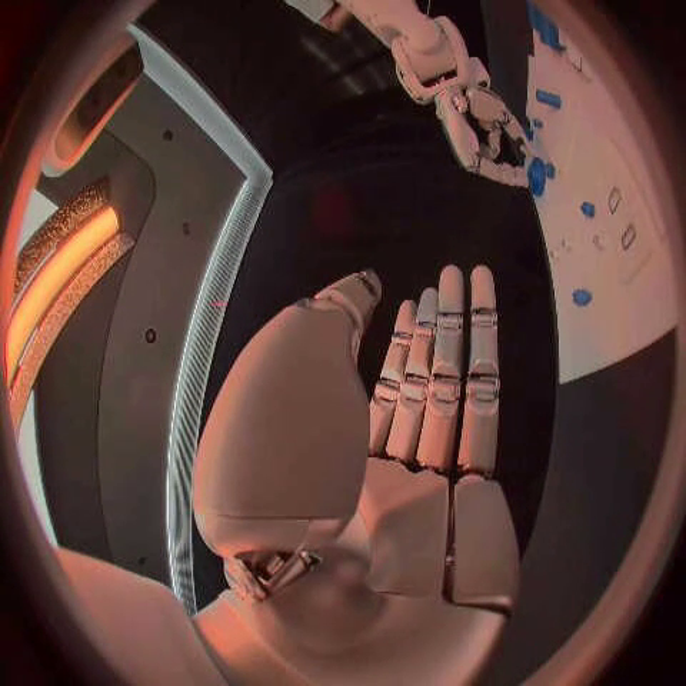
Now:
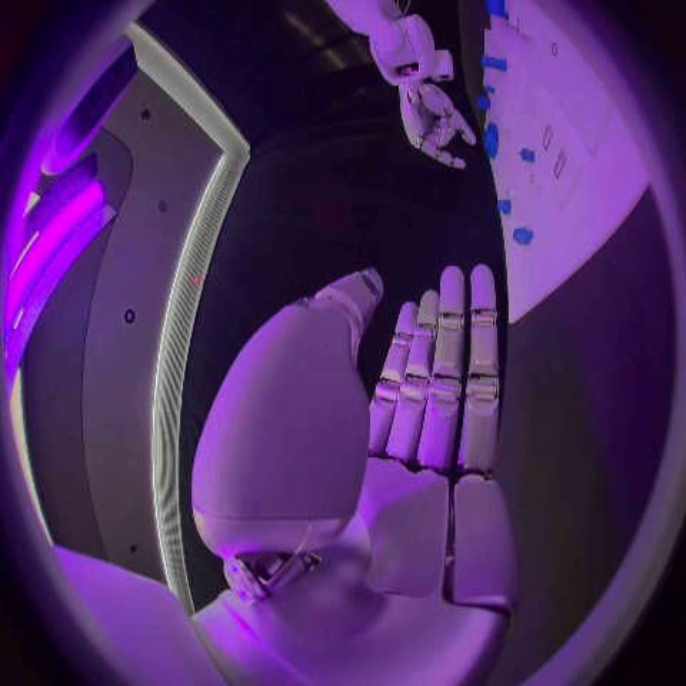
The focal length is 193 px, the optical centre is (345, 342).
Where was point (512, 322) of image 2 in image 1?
[563, 381]
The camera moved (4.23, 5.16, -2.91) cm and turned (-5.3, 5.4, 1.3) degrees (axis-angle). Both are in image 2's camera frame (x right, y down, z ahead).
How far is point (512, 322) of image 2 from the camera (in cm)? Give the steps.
In image 1: (563, 381)
Lens distortion: too large to triangulate
Depth ≈ 24.8 cm
